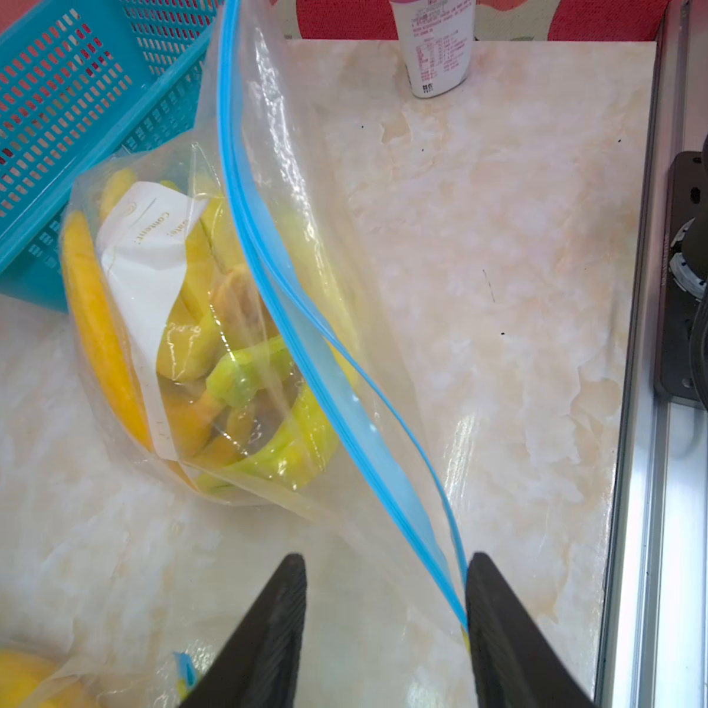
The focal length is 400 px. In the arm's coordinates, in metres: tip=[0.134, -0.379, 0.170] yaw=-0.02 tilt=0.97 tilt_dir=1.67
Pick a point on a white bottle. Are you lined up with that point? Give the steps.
White bottle: pixel (433, 50)
Spot straight below the gripper: (436, 571)
Gap right in the image: about 0.025 m
Gap up in the image: about 0.401 m
Image right, in the arm's axes = (cos(yaw), sin(yaw)) = (cos(-0.02), sin(-0.02)) = (1.000, -0.020)
Image up, in the arm's axes = (-sin(yaw), cos(yaw)) = (0.020, 1.000)
Move = gap right * image right + gap up * image up = 0.025 * (1.000, -0.020) + 0.401 * (0.020, 1.000) = (0.033, 0.401) m
Target = tip + move = (0.134, -0.379) + (0.033, 0.401) = (0.167, 0.022) m
Length of the move = sqrt(0.033^2 + 0.401^2) = 0.402 m
Lined up (within 0.02 m)? 0.402 >= 0.02, so no
